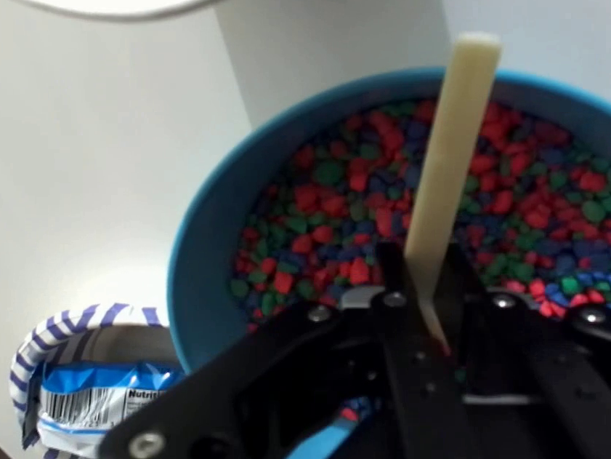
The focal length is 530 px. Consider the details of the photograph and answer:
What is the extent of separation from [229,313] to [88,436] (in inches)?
4.23

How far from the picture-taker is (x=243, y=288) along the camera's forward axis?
202 mm

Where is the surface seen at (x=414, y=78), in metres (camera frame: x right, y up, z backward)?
(0.027, 0.037, -0.132)

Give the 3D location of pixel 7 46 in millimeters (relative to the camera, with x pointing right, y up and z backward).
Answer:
(-116, 71, -211)

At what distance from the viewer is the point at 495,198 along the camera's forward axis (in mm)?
179

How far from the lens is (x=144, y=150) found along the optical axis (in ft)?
0.74

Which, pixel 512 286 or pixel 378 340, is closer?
pixel 378 340

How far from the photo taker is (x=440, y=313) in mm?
158

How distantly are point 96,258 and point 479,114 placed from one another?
19.5cm

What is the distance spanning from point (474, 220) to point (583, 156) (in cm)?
4.0

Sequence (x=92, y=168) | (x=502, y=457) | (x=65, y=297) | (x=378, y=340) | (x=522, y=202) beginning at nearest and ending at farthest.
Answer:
(x=502, y=457) → (x=378, y=340) → (x=522, y=202) → (x=92, y=168) → (x=65, y=297)

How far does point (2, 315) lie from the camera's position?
28.2cm

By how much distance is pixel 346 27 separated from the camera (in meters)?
0.19

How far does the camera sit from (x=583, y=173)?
164 mm

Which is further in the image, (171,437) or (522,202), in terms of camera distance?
(522,202)

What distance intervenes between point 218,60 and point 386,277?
111mm

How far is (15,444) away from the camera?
333mm

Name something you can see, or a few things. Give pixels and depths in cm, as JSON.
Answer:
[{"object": "wrapped packet", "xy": [100, 404], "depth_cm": 25.6}, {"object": "patterned bowl", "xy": [23, 364], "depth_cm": 24.7}]
